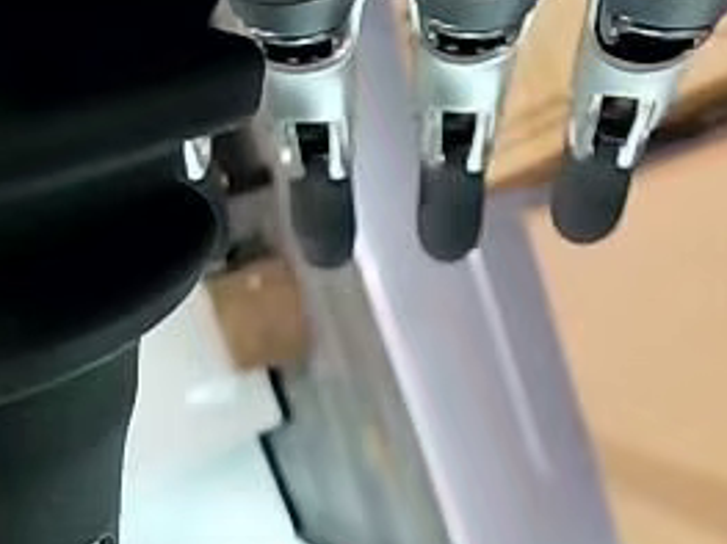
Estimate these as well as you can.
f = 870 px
Question: Quick sanity check: pixel <725, 487> more than 250 mm out from the camera? (yes/no)
Answer: Yes

Question: Quick sanity check: pixel <244, 40> more than 30 mm out from the camera? (yes/no)
Answer: Yes

Question: Quick sanity check: pixel <429, 142> more than 120 mm out from the camera? (yes/no)
Answer: Yes

Question: Quick sanity check: pixel <150, 313> more than 100 mm out from the camera? (yes/no)
Answer: No

Question: Quick sanity check: pixel <706, 528> more than 1000 mm out from the camera? (yes/no)
Answer: No

Question: Quick sanity check: pixel <592, 202> more than 90 mm out from the camera? (yes/no)
Answer: Yes

Question: Estimate the distance from the camera to pixel <111, 341>. No need to be exact.
Answer: About 67 mm

Question: Measure how far pixel <150, 313> and pixel <592, 202> are from each other. No need to be exact.
Answer: About 130 mm

